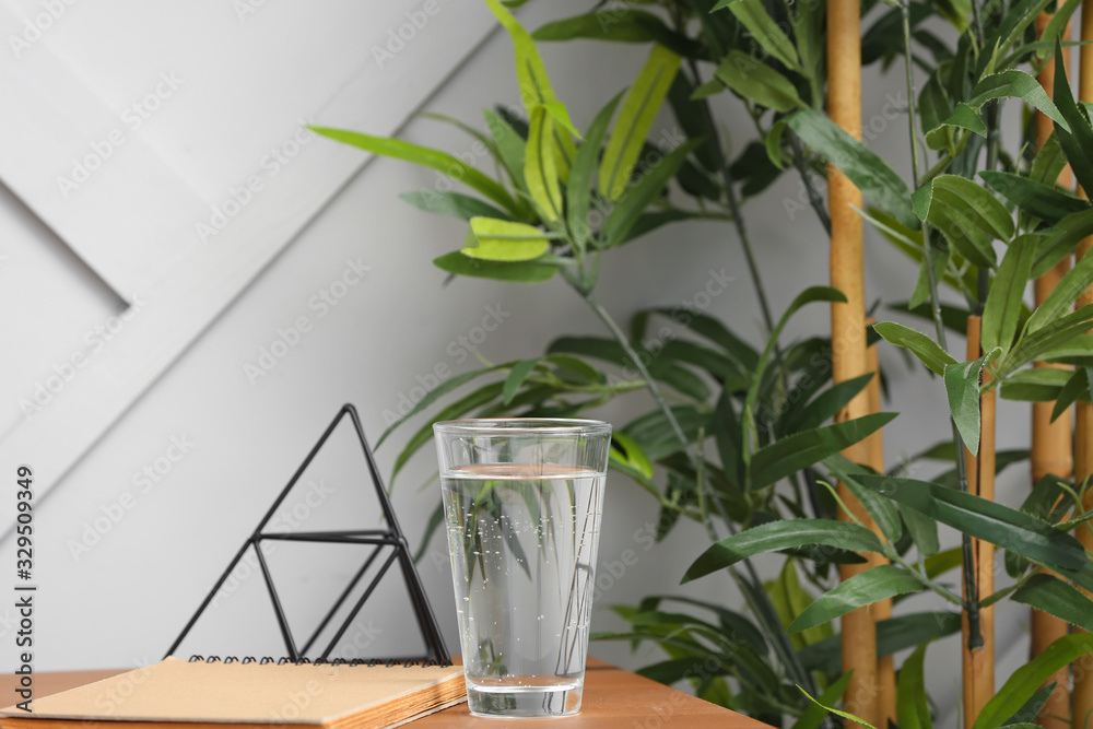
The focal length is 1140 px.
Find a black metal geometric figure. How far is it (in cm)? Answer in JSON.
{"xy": [345, 539], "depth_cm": 60.2}
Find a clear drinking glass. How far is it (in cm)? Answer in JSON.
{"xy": [523, 555], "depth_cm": 52.0}
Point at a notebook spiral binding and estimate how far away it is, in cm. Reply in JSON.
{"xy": [322, 660], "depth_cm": 60.5}
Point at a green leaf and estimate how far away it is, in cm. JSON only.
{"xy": [424, 162], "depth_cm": 68.2}
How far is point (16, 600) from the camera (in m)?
0.740
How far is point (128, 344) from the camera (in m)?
0.742
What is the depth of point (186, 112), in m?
0.760
